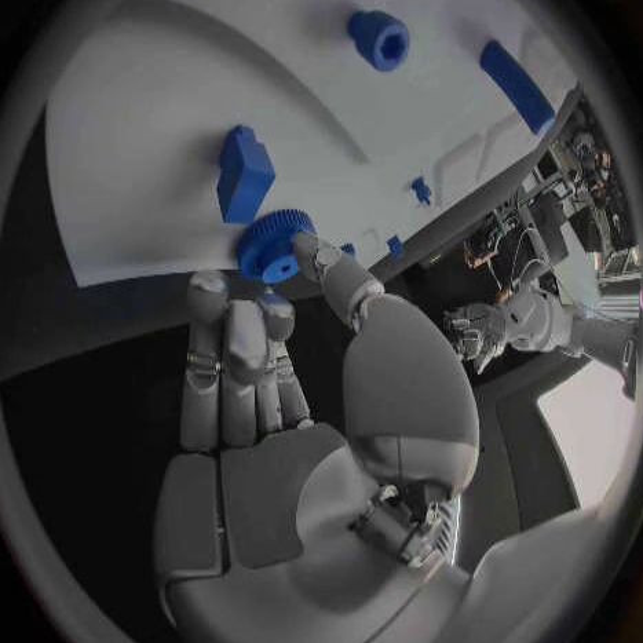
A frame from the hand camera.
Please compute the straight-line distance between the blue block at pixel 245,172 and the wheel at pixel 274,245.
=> Straight line: 0.070 metres.
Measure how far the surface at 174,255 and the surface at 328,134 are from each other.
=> I get 0.104 metres.
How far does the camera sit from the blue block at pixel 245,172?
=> The camera is 0.047 metres from the blue block at pixel 245,172.
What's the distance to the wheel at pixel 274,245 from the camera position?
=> 0.116 metres from the camera.
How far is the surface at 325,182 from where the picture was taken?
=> That's 0.105 metres.
